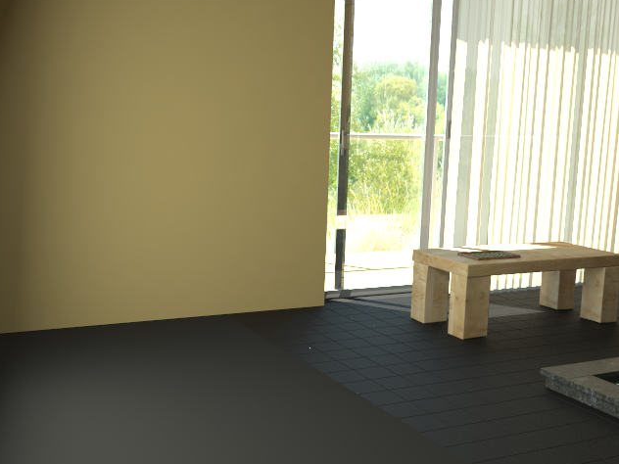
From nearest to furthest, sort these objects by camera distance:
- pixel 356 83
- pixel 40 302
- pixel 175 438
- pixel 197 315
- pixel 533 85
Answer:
pixel 175 438 < pixel 40 302 < pixel 197 315 < pixel 356 83 < pixel 533 85

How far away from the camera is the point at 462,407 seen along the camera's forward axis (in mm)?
3499

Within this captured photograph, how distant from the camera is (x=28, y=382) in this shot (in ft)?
12.0

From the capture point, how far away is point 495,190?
18.6 ft

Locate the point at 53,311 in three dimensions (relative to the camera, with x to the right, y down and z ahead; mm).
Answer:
(-1323, 413, 4503)

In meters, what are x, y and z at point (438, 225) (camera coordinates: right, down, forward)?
(0.86, -0.04, 5.78)

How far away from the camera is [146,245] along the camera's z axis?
4.68 meters

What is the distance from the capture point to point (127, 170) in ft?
15.0

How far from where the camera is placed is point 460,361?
4.15m

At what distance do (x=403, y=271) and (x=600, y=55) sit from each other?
2.02 metres

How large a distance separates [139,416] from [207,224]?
169 centimetres

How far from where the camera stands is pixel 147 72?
455cm

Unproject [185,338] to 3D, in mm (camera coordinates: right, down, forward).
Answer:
(-630, 541, 4419)

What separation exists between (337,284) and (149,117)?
5.34 ft

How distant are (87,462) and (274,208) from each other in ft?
7.77

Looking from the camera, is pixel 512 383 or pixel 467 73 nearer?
pixel 512 383

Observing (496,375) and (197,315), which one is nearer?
(496,375)

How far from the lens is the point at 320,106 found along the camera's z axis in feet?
16.5

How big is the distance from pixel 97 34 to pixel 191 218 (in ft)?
3.53

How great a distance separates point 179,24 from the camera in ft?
15.1

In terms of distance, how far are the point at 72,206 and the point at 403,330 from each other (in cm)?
186

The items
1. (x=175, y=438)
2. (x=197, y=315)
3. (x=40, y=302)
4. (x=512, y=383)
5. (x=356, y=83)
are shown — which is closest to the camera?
(x=175, y=438)

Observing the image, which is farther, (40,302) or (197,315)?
(197,315)
